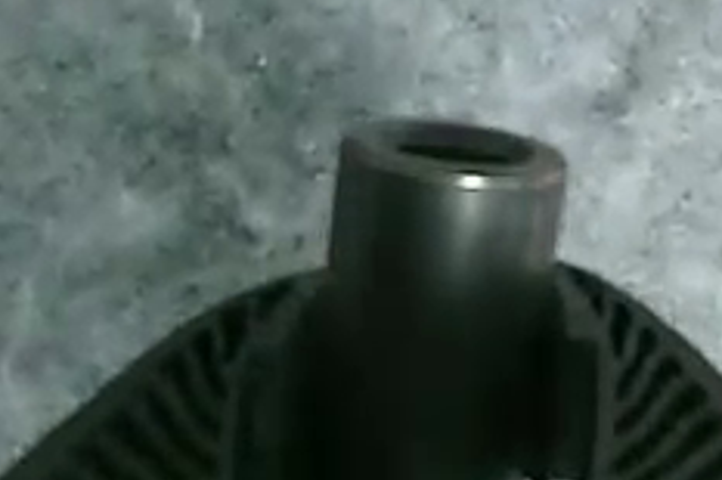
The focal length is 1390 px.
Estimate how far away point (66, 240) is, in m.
0.179
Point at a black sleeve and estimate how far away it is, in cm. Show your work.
Pixel: (441, 233)
Edges: (297, 352), (560, 367)
Span in pixels = sqrt((560 - 297)^2 + (367 - 352)^2) = 263 px
Physical span ≈ 2.2 cm
Distance = focal length * physical span / span in pixels = 1390 * 2.2 / 263 = 11.6 cm
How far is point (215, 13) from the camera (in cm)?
19.6
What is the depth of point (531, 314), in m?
0.115
